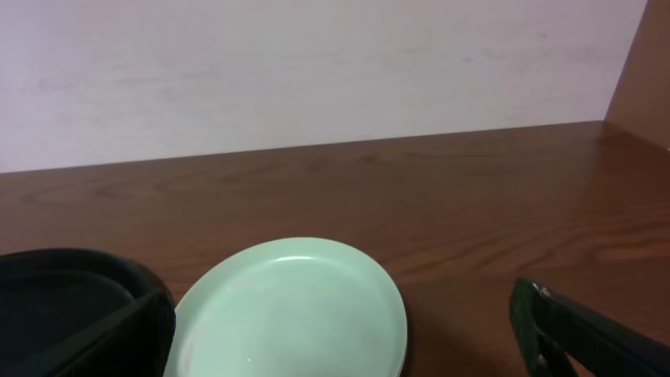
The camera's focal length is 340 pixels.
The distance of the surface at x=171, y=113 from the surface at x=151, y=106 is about 3.2 centimetres.
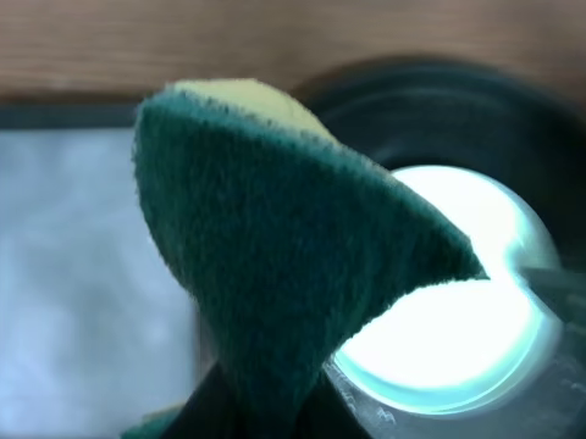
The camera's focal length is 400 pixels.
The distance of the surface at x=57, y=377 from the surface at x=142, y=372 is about 6.5 centimetres.
